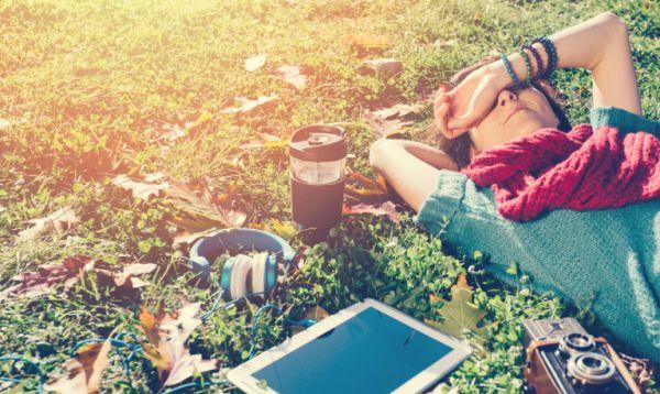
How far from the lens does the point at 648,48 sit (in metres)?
4.31

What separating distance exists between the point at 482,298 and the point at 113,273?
1.32 metres

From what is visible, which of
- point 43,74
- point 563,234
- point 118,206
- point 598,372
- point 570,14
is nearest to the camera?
point 598,372

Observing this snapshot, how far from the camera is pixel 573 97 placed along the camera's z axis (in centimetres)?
377

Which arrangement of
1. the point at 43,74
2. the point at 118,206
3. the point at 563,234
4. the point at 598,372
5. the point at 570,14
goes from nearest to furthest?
the point at 598,372 → the point at 563,234 → the point at 118,206 → the point at 43,74 → the point at 570,14

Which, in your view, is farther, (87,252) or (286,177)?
(286,177)

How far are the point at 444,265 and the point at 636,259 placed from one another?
0.64 metres

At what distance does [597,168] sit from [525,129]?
0.51m

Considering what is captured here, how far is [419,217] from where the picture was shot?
2.59 metres

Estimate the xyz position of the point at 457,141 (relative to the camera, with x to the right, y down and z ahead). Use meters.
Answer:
(0.61, -0.27, 3.04)

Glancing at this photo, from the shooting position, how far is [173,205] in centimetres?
273

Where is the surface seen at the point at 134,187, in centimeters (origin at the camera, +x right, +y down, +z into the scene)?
(-85, -4, 278)

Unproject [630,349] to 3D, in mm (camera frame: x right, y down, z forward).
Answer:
(998, 506, 2105)

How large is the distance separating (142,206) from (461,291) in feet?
4.60

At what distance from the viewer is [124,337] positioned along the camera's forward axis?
6.56ft

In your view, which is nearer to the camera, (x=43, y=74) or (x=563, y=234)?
(x=563, y=234)

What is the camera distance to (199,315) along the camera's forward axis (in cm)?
211

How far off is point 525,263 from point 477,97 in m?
0.78

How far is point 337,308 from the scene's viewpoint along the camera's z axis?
2.21 m

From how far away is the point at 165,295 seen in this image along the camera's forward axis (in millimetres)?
2252

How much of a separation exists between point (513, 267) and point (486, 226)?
8.1 inches

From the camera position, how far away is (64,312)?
7.04ft

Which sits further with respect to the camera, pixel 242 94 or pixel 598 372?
pixel 242 94
